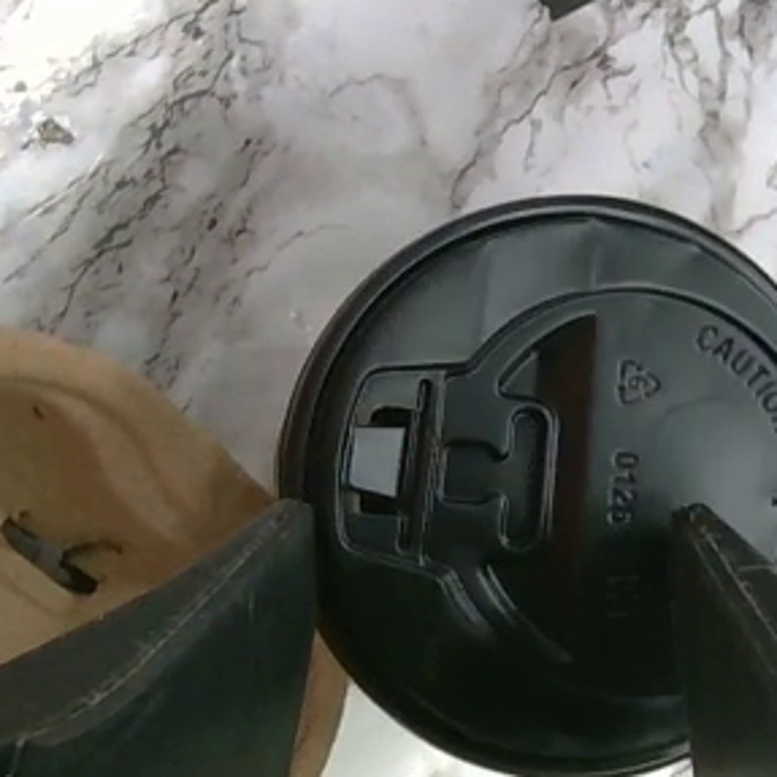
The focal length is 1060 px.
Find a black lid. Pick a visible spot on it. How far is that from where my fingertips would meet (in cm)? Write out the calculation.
Where the fingertips would meet: at (492, 528), depth ≈ 14.9 cm
Black lid: at (569, 369), depth ≈ 15.3 cm
Ahead = object depth - fingertip depth = 15.3 - 14.9 = 0.4 cm
Right of the fingertips ≈ 1.1 cm
Down from the fingertips ≈ -2.2 cm
Distance = √(ahead² + right² + down²) = √(0.4² + 1.1² + (-2.2)²) = 2.5 cm
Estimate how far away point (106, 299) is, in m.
0.234
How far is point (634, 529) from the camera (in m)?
0.152
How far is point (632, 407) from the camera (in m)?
0.154
